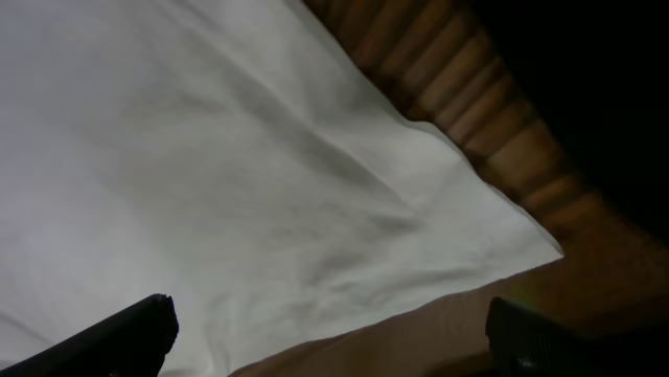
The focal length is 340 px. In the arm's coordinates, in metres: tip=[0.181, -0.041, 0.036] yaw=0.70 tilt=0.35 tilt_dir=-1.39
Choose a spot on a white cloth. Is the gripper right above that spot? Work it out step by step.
White cloth: at (222, 181)
Going straight down, the gripper lands at: (354, 193)
Offset right in the picture ~ -0.055 m
Offset up in the picture ~ -0.002 m
Picture right, in the arm's axes = (cos(yaw), sin(yaw)) = (cos(0.70), sin(0.70)) = (0.765, 0.644)
Picture up, in the arm's axes = (-sin(yaw), cos(yaw)) = (-0.644, 0.765)
Move = offset right * picture right + offset up * picture up = -0.055 * (0.765, 0.644) + (-0.002) * (-0.644, 0.765) = (-0.041, -0.037) m
Goal = tip + move = (0.181, -0.041) + (-0.041, -0.037) = (0.140, -0.078) m
Length of the move = sqrt((-0.041)**2 + (-0.037)**2) = 0.055 m
Lined up (within 0.02 m)? 0.055 >= 0.02, so no
